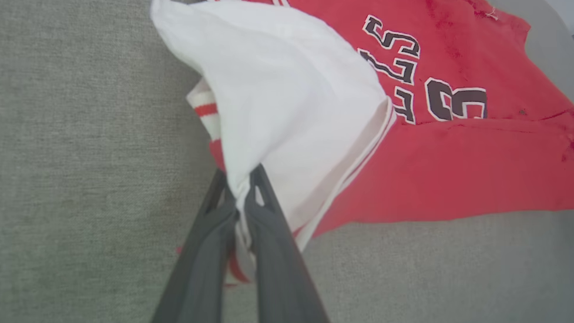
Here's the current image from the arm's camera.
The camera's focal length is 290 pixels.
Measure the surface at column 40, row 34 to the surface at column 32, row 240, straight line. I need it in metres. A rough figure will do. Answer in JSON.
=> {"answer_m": 0.11}
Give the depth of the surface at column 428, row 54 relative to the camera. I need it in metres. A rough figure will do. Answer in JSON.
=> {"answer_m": 0.28}
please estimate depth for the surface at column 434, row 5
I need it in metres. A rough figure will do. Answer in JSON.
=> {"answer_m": 0.30}
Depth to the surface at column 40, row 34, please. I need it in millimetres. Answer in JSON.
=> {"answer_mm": 141}
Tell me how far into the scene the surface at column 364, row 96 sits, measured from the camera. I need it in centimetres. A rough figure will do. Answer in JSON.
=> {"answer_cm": 17}
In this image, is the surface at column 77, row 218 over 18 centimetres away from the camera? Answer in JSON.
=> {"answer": false}
